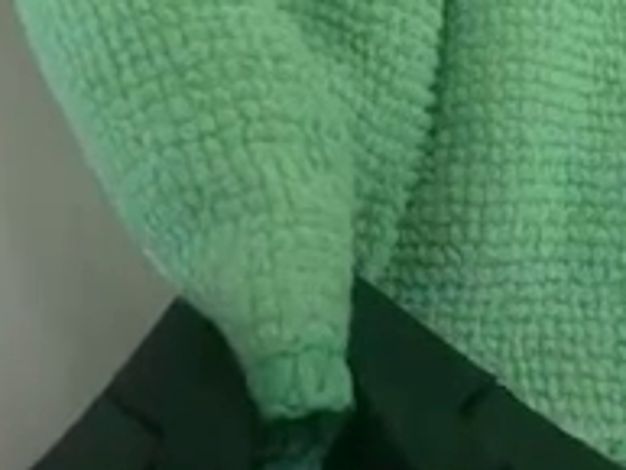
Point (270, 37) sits 101 millimeters from the camera.
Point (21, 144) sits 111 millimeters from the camera.
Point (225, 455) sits 67 millimeters from the camera.
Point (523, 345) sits 116 millimeters from the camera.
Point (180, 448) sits 66 millimeters from the camera.
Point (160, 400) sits 73 millimeters from the camera.
